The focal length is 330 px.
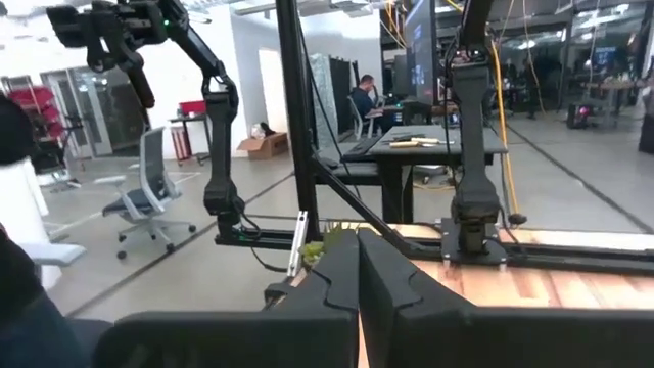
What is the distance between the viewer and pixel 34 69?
4.90m

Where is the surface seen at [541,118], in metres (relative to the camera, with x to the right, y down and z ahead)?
(3.659, -1.150, 5.524)

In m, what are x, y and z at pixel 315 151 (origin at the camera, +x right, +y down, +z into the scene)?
(-0.020, -0.077, 0.745)

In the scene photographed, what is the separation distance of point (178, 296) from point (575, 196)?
364.5 centimetres

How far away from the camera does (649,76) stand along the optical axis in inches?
182.93

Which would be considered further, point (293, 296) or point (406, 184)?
point (406, 184)

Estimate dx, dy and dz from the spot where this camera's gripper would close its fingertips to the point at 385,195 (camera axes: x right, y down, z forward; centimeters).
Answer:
(22.3, 1.7, 114.3)

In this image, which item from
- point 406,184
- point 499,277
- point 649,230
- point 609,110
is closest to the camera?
point 499,277

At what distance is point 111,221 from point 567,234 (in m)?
4.17

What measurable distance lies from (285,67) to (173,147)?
20.041 feet

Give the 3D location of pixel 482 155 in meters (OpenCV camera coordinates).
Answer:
(0.321, -0.061, 0.665)

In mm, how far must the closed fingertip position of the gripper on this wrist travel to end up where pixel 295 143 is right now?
634

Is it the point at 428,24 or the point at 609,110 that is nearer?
the point at 428,24

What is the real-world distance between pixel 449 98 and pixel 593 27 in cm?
604.9

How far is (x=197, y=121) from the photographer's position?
6.02m

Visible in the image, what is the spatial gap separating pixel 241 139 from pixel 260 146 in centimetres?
43.4

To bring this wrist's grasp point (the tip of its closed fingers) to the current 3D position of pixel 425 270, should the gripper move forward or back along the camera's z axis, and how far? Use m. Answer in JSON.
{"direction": "forward", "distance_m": 0.579}

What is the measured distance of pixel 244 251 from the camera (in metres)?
2.74

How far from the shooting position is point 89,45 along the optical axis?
0.57 metres

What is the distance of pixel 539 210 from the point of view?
2.99 meters

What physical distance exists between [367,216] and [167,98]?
6.09 m

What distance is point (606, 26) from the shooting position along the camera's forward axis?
4.87 m

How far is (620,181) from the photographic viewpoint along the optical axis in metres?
3.48

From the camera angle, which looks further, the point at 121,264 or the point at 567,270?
the point at 121,264

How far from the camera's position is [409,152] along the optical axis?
1144 mm

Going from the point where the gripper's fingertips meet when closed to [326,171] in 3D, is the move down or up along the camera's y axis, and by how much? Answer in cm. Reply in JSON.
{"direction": "up", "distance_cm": 5.2}

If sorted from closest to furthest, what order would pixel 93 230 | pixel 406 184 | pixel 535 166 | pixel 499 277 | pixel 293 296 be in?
pixel 293 296 → pixel 499 277 → pixel 406 184 → pixel 93 230 → pixel 535 166
